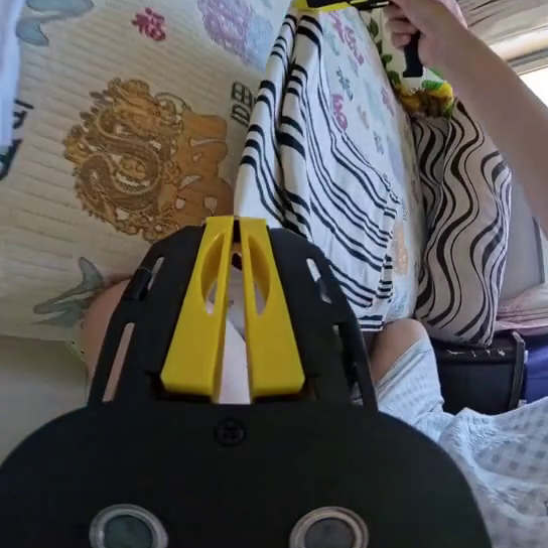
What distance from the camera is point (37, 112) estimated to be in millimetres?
185

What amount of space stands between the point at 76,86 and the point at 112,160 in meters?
0.099

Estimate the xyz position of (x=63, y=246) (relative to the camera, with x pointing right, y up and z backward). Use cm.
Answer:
(-20.2, 1.8, -22.6)

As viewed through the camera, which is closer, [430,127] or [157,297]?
[157,297]

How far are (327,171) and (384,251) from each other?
30.4 centimetres

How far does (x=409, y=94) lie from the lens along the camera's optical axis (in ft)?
3.741

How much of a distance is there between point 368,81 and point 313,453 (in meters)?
1.120

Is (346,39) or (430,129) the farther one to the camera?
(430,129)

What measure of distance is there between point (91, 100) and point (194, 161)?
0.148 m

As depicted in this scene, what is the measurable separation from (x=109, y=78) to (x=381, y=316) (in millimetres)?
754

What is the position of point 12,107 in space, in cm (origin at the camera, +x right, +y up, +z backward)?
(-25.8, 15.1, -16.5)

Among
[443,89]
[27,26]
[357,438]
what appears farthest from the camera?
[443,89]

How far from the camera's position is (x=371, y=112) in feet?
2.646

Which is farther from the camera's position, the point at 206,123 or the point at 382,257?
the point at 382,257

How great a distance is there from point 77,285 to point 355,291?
51.7cm

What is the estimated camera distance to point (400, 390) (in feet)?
1.996

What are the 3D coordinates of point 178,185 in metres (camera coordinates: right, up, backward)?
(-0.112, 0.101, -0.307)

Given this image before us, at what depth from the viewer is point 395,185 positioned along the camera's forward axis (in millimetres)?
898

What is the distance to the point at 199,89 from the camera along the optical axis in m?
0.323

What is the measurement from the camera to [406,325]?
0.841 m

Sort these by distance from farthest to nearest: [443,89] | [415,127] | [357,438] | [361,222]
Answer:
[415,127] > [443,89] > [361,222] > [357,438]

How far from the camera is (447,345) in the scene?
3.183ft

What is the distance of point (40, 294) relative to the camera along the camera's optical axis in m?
0.224
